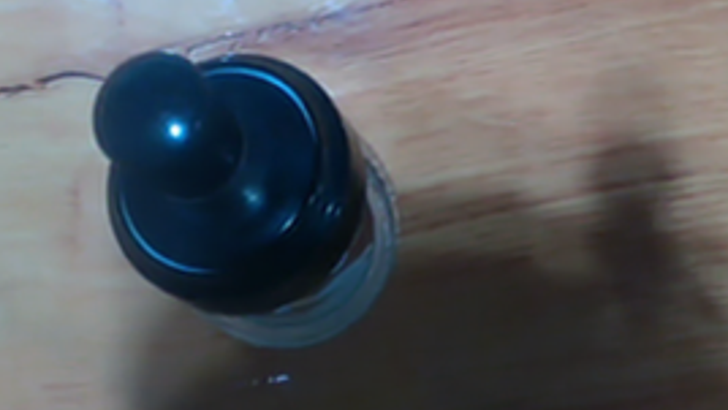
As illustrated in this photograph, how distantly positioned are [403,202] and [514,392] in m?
0.079

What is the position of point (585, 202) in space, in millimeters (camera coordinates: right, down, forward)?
(75, -1, 425)

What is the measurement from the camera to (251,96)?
29.2 cm

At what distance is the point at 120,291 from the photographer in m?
0.413

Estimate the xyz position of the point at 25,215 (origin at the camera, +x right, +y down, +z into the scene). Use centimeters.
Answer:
(-11.3, 0.3, 40.5)

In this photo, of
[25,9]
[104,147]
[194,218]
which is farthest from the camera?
[25,9]

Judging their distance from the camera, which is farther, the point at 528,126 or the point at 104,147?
the point at 528,126

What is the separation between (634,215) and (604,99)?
4.2 cm

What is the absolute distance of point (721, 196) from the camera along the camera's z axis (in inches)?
16.91

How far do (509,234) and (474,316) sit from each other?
1.21 inches

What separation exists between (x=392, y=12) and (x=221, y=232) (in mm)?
146

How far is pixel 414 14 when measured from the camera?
0.408 m

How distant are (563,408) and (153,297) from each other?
14.9 cm

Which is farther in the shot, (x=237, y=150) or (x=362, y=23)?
(x=362, y=23)

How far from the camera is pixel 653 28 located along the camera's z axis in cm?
41.8

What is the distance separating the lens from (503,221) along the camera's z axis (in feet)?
1.388

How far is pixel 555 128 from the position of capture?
1.377 ft

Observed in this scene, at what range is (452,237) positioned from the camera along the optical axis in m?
0.422

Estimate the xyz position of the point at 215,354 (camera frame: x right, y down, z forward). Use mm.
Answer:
(-51, 52, 420)

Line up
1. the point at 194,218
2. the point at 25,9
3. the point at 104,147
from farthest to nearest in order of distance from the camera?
the point at 25,9, the point at 194,218, the point at 104,147

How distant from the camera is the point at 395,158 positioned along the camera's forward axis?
0.416 metres

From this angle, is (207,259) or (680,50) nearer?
(207,259)
